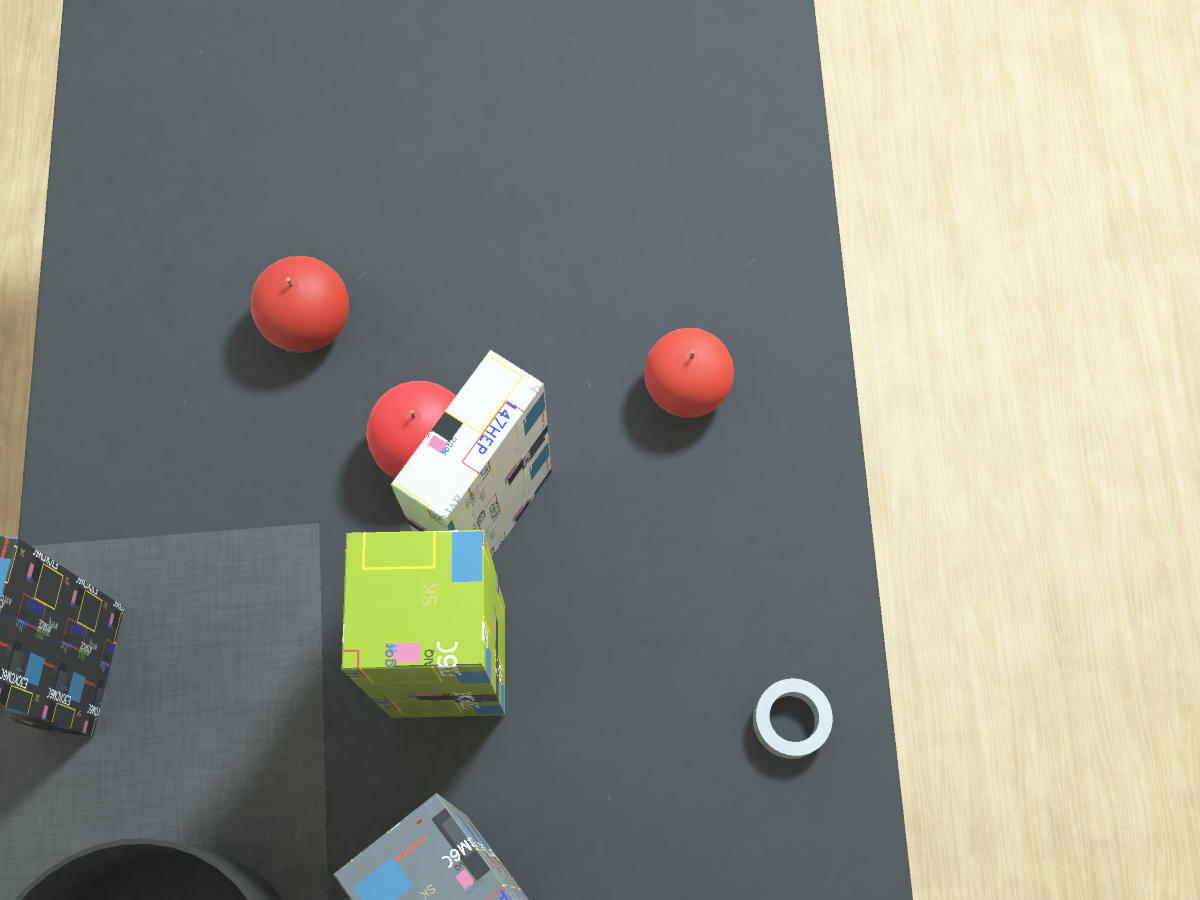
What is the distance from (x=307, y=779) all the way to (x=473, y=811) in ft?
0.358

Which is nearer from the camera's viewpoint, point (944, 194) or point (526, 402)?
point (526, 402)

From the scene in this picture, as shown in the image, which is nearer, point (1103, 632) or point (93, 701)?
point (93, 701)

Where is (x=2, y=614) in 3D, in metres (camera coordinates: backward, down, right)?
(-0.755, 0.089, -0.322)

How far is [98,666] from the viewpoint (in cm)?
90.4

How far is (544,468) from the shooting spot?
3.086 feet

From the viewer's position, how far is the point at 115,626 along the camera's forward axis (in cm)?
92.5

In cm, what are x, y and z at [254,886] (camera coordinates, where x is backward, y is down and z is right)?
(-82.3, 25.6, -20.3)

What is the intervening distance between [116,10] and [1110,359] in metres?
1.147

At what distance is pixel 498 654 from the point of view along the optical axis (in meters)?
0.860

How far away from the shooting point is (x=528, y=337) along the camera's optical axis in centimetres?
100.1

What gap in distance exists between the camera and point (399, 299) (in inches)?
39.75

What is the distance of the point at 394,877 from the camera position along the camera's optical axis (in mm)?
703

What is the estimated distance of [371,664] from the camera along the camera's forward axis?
2.399ft

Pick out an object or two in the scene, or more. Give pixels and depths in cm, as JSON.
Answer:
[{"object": "box", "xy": [424, 623], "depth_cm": 73.8}]

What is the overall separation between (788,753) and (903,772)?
2.147 ft

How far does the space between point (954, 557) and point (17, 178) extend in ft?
3.946

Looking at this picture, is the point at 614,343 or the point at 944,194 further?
the point at 944,194
